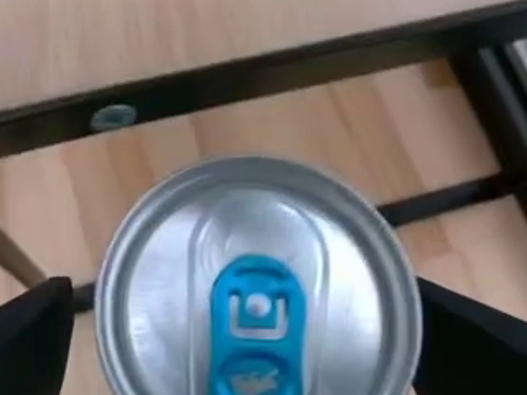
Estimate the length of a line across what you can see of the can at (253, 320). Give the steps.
Physical span ~ 5.2 cm
Endpoints: (96, 320), (420, 320)
Span in pixels = 420 - 96 = 324 px
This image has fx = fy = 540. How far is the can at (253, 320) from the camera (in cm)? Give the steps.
Depth = focal length * physical span / span in pixels = 540 * 5.2 / 324 = 8.7 cm
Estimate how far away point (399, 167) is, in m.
0.244
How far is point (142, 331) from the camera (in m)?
0.086
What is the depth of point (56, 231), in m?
0.226
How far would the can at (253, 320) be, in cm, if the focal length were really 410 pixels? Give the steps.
Depth = focal length * physical span / span in pixels = 410 * 5.2 / 324 = 6.6 cm
